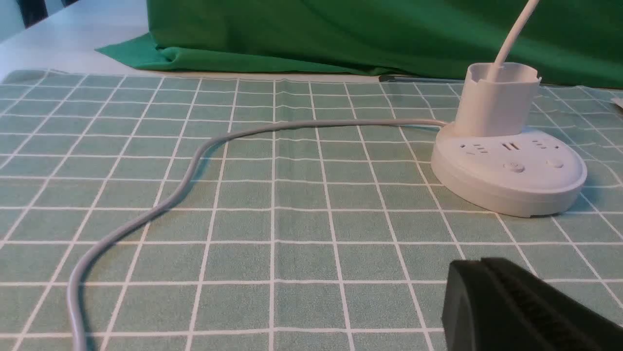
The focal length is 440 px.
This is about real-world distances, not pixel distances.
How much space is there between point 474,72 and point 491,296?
0.362m

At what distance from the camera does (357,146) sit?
464 mm

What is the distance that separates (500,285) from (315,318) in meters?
0.198

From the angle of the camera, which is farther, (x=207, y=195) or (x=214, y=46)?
(x=214, y=46)

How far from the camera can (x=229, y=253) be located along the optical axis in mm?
325

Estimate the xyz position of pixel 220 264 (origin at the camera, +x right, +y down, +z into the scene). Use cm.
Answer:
(-6.7, 6.0, 31.6)

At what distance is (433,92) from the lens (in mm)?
592

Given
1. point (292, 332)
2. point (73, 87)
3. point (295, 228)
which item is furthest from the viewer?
point (73, 87)

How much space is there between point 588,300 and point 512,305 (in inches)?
10.56

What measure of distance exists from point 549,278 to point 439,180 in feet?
0.424

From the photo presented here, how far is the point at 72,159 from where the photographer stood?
1.356 feet

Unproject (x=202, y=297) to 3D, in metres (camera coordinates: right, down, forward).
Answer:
(-0.073, 0.077, 0.291)

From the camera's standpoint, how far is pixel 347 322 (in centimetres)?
28.1

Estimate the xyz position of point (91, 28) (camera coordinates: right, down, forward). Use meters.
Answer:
(-0.367, -0.253, 0.732)

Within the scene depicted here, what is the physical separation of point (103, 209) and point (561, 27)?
604 mm

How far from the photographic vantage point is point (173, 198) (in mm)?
372

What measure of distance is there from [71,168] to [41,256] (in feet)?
0.374

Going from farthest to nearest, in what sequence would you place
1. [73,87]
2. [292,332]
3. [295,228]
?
[73,87], [295,228], [292,332]

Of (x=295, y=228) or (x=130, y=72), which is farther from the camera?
(x=130, y=72)

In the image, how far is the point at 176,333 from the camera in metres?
0.267

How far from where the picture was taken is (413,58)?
2.025ft

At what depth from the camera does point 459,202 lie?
1.293 ft
